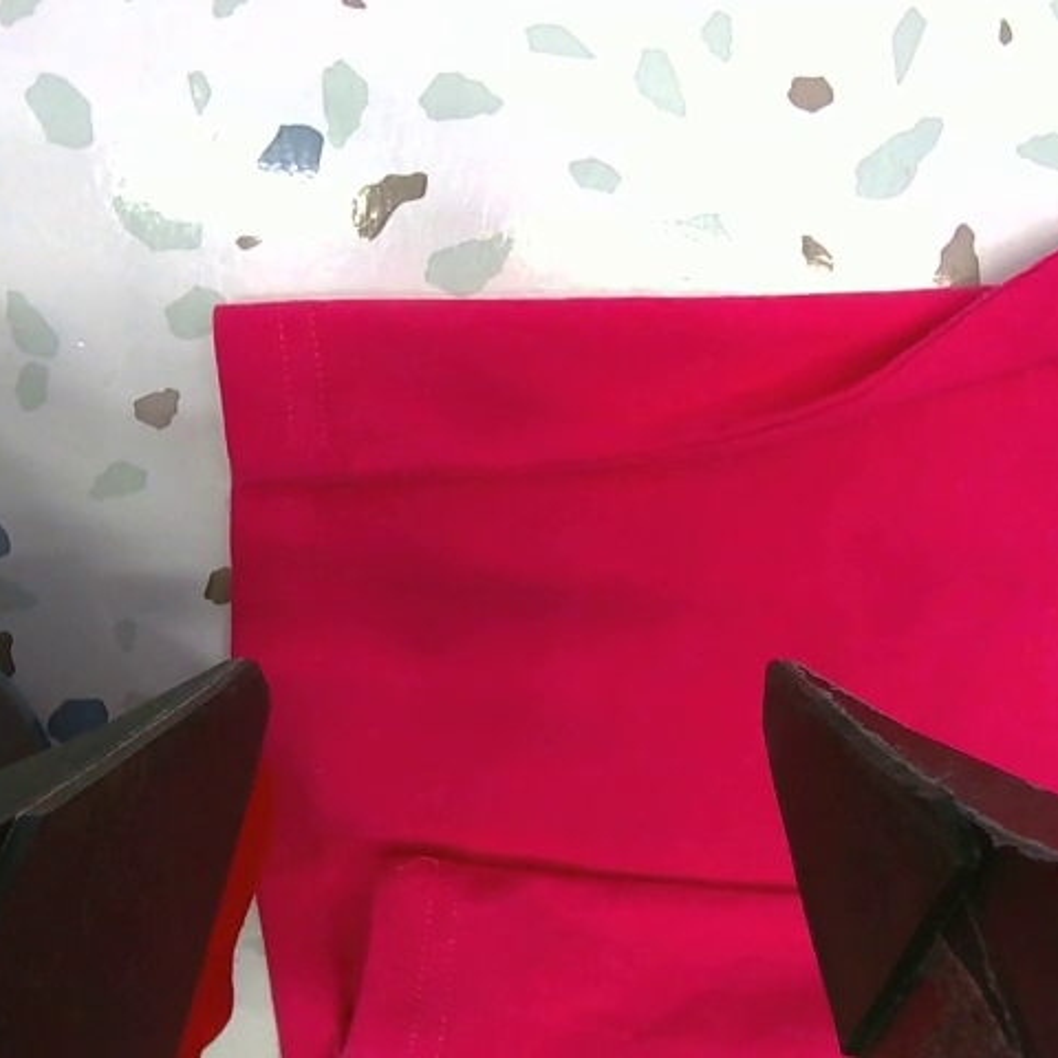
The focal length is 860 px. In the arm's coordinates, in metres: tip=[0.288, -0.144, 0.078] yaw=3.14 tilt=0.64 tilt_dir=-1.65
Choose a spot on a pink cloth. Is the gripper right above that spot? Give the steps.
Pink cloth: at (536, 530)
Where the gripper would land: (506, 583)
Gap right in the picture ≈ 0.007 m
Gap up in the picture ≈ 0.013 m
Picture right, in the arm's axes = (cos(yaw), sin(yaw)) = (cos(3.14), sin(3.14)) = (-1.000, 0.002)
Picture up, in the arm's axes = (-sin(yaw), cos(yaw)) = (-0.002, -1.000)
Move = gap right × picture right + gap up × picture up = 0.007 × (-1.000, 0.002) + 0.013 × (-0.002, -1.000) = (-0.007, -0.013) m
New position = tip + move = (0.288, -0.144) + (-0.007, -0.013) = (0.281, -0.157) m
Length of the move = √((-0.007)² + (-0.013)²) = 0.015 m
Lined up (within 0.02 m)? 0.015 < 0.02, so yes
